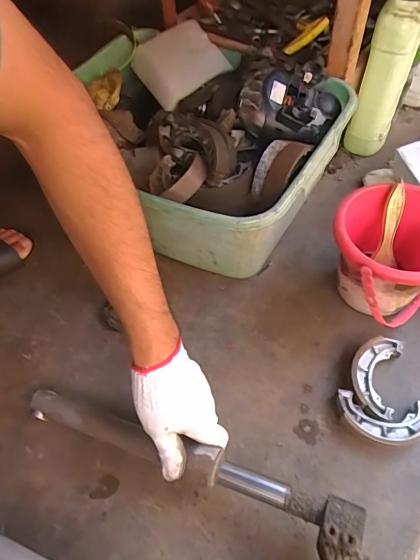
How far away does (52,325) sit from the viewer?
60.0cm

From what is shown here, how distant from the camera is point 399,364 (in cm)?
53.8

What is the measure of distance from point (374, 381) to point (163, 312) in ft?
0.99

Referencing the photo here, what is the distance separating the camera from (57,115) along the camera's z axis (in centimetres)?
30.8

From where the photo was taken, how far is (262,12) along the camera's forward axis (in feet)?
2.54

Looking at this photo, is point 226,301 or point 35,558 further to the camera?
point 226,301

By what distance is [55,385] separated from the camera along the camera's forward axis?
546 millimetres

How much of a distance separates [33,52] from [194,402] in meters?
0.34

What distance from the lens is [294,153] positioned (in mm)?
536

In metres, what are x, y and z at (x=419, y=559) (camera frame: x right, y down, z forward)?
(0.218, 0.291, 0.431)

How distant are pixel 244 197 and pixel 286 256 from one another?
13.4cm

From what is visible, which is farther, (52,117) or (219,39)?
(219,39)

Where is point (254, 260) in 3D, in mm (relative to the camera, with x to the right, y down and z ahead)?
(62, -27, 579)

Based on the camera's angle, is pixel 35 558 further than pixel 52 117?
Yes

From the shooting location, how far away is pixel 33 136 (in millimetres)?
316

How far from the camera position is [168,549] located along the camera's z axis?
43.7 cm

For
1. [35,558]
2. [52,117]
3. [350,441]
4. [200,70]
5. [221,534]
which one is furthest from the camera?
[200,70]

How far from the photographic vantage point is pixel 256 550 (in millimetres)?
433

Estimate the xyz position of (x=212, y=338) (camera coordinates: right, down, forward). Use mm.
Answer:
(3, 81, 578)

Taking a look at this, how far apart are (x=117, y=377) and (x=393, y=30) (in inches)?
23.97

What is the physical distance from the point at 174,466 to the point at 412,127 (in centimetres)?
76.1

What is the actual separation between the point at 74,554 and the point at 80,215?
1.174 feet

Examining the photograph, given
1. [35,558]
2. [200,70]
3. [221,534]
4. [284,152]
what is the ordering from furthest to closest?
[200,70] > [284,152] > [221,534] > [35,558]
